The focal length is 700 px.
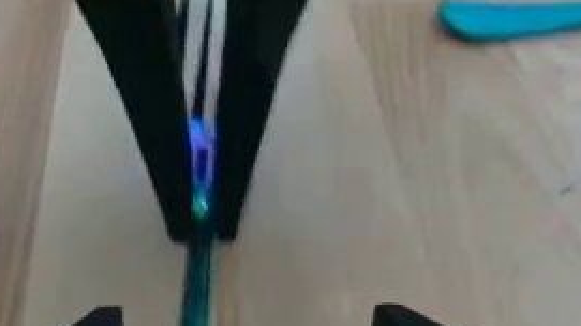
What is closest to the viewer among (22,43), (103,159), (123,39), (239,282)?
(123,39)

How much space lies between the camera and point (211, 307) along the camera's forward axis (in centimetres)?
14.7

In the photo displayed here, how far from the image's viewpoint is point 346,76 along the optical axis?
21.1cm

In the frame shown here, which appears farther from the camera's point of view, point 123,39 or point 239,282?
point 239,282

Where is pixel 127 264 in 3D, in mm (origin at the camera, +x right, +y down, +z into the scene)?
(-37, 23, 153)

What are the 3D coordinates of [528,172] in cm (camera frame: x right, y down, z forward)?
(5.9, 0.3, 18.8)

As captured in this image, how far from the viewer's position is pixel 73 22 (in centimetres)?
21.9

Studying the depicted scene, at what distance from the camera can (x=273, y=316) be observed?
14.7 centimetres

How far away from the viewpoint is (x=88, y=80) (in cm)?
19.9

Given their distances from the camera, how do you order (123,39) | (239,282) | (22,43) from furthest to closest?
(22,43)
(239,282)
(123,39)

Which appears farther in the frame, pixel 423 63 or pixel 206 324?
pixel 423 63

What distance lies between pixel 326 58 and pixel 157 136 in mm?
91

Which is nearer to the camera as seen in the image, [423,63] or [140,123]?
[140,123]

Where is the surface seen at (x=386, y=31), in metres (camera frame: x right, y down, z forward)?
(0.029, -0.041, 0.229)

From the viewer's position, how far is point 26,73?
0.651ft

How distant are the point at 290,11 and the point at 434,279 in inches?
2.71

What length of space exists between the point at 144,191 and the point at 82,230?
19mm

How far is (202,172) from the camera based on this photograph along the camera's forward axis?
0.16 m

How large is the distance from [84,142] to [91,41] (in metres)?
0.05

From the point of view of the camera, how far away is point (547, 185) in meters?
0.18

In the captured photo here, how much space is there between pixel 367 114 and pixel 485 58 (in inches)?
1.87

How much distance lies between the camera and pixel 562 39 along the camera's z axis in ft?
0.77

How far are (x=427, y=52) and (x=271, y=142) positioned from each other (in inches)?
2.56
